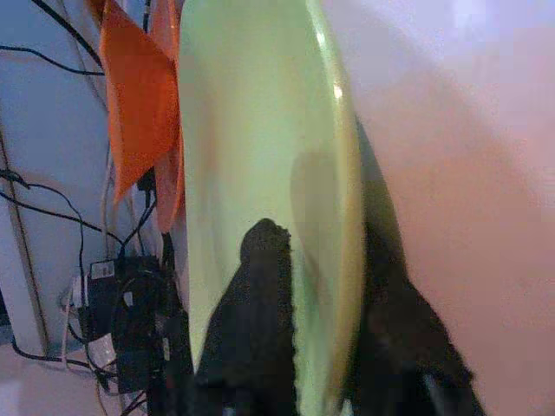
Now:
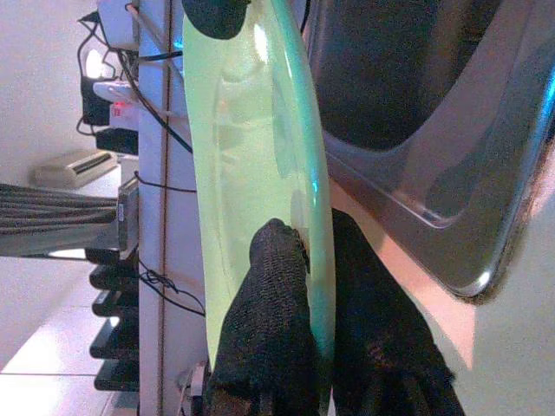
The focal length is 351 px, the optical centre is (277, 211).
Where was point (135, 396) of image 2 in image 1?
[8, 330]
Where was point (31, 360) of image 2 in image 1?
out of view
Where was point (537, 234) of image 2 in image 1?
out of view
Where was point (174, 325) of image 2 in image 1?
[39, 236]
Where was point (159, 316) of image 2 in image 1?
[15, 227]
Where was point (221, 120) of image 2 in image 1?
out of view
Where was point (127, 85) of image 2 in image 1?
out of view
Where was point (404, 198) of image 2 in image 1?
out of view
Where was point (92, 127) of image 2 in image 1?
out of view
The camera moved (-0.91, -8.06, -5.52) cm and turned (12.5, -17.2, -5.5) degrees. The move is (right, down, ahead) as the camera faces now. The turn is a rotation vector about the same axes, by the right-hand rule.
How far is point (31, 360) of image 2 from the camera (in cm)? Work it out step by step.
In image 1: out of view, so can't triangulate
Depth ≈ 90.3 cm
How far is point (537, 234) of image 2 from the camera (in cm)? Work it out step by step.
In image 1: out of view, so can't triangulate
Depth ≈ 10.8 cm
